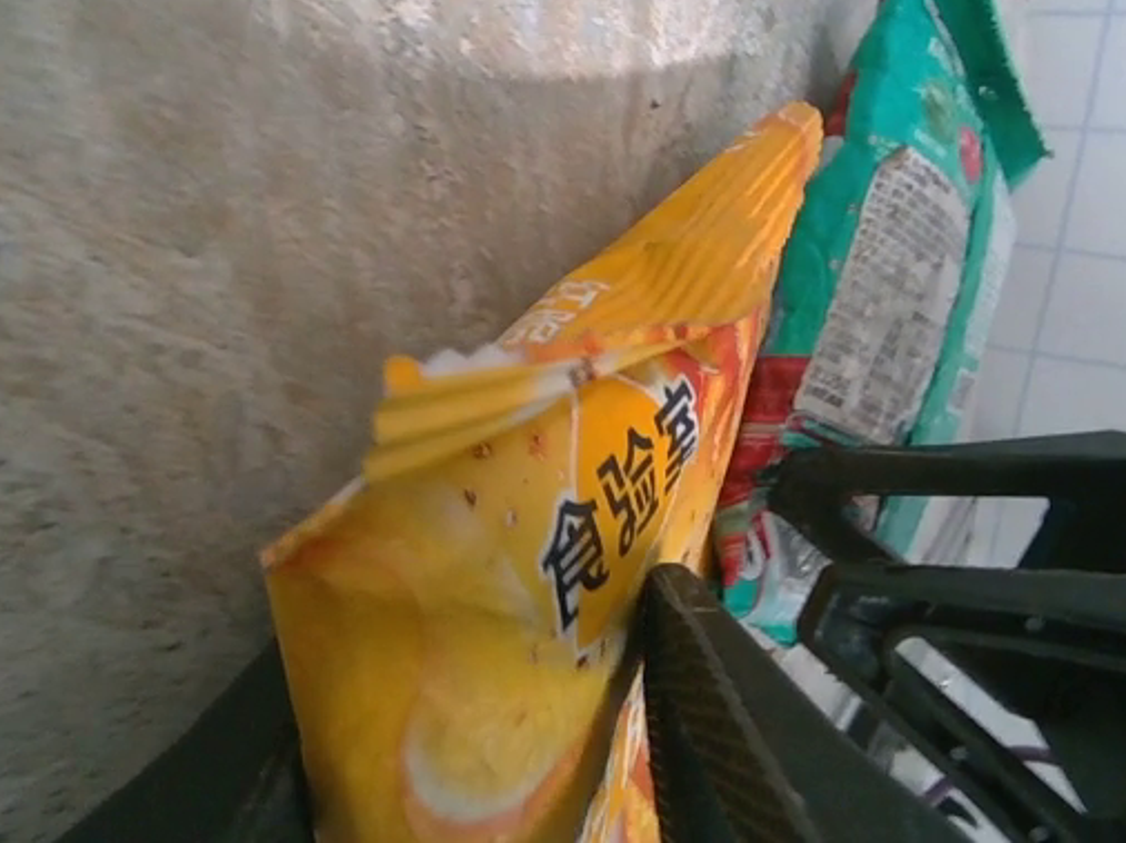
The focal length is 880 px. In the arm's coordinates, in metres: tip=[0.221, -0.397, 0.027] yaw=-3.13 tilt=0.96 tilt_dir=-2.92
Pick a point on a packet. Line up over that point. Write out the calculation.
Packet: pixel (906, 230)
Spot straight below the gripper: (512, 613)
Gap right in the image: about 0.132 m
Gap up in the image: about 0.020 m
Image right, in the arm's axes = (cos(yaw), sin(yaw)) = (cos(-3.13), sin(-3.13)) = (-1.000, -0.012)
Image up, in the arm's axes = (-sin(yaw), cos(yaw)) = (0.012, -1.000)
Move = gap right * image right + gap up * image up = 0.132 * (-1.000, -0.012) + 0.020 * (0.012, -1.000) = (-0.132, -0.022) m
Goal = tip + move = (0.221, -0.397) + (-0.132, -0.022) = (0.089, -0.419) m
Distance to move = sqrt((-0.132)^2 + (-0.022)^2) = 0.134 m
Lined up before moving (within 0.02 m)? 0.134 >= 0.02, so no
